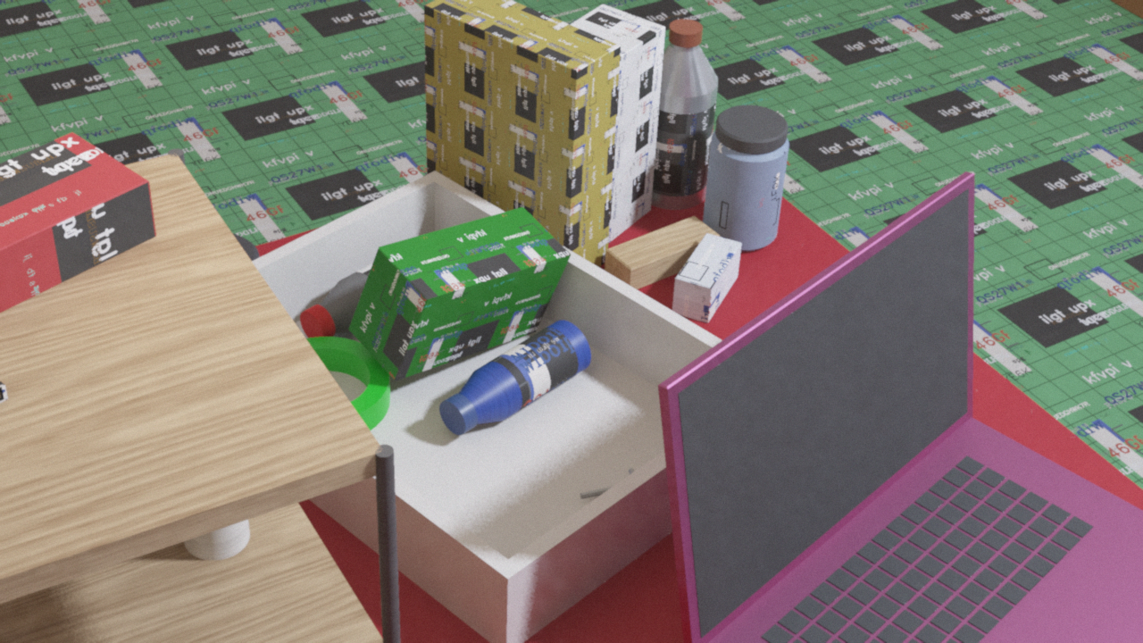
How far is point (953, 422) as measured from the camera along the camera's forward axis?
135.4cm

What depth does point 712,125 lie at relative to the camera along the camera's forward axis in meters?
1.585

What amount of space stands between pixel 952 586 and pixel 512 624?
320 mm

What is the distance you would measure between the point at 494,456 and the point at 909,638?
348mm

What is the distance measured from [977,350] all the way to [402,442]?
6.121 feet

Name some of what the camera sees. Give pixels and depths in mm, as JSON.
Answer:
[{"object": "block", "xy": [655, 253], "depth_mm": 1515}, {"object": "box", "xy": [524, 114], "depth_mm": 1438}]

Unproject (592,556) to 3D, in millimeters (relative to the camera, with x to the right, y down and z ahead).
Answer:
(15, 166, 1202)

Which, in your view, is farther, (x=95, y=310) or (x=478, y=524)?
(x=478, y=524)

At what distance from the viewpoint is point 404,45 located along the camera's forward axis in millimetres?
3791

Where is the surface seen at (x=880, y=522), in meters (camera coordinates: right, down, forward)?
(0.231, 0.150, 1.275)

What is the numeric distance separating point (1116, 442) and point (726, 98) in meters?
1.220

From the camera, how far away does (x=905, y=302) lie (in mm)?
1247

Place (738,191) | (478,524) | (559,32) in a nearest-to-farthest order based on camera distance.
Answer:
(478,524), (559,32), (738,191)

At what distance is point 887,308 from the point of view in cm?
122.9

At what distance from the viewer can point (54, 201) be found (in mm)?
955

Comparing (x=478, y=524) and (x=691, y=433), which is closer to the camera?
(x=691, y=433)

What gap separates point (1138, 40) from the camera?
394.4cm

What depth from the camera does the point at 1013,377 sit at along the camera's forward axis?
294.6cm
